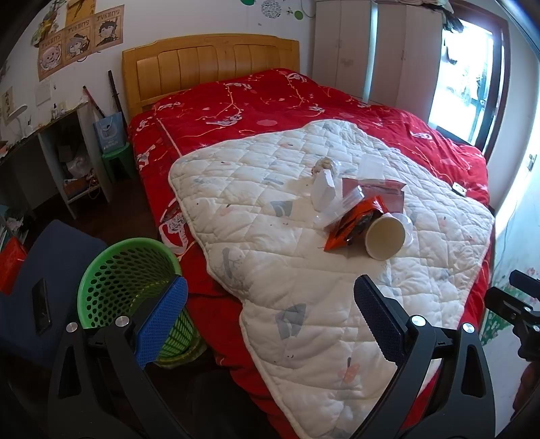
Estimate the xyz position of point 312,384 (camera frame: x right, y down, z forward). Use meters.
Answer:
(0.046, 0.189, 0.178)

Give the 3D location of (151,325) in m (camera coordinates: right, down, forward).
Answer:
(-0.050, 0.044, 0.067)

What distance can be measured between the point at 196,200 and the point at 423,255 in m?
0.439

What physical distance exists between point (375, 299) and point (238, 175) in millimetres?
409

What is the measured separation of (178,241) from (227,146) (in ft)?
1.033

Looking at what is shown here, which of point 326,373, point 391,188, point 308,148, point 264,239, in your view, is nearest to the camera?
point 326,373

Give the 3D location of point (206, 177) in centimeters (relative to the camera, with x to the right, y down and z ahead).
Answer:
(-14.9, -9.3, 45.5)

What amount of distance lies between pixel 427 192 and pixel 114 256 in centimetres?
83.5

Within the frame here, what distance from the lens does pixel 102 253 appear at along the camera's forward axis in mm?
367

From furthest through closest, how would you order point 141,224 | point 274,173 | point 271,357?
1. point 141,224
2. point 274,173
3. point 271,357

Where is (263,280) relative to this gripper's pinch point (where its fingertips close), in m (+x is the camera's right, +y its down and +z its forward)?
(-0.010, 0.047, 0.133)

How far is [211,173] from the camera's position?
466mm

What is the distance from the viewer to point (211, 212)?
0.364m

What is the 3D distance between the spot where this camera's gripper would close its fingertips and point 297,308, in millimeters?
134

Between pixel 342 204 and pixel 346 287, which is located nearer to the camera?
pixel 346 287

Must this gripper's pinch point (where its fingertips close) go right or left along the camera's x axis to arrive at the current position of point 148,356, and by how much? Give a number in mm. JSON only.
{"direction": "left", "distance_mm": 50}

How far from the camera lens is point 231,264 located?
291 mm

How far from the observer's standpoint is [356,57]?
5.102 feet

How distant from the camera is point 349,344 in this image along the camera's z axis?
0.196m

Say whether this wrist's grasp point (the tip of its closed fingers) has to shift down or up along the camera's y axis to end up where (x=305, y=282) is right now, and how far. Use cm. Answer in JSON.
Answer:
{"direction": "down", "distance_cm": 4.8}

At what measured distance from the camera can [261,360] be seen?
0.720ft

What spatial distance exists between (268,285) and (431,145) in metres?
1.134

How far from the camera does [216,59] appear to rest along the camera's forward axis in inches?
54.34

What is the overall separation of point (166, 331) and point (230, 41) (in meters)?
2.088

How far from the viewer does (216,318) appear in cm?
29.8

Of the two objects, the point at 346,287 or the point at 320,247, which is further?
the point at 320,247
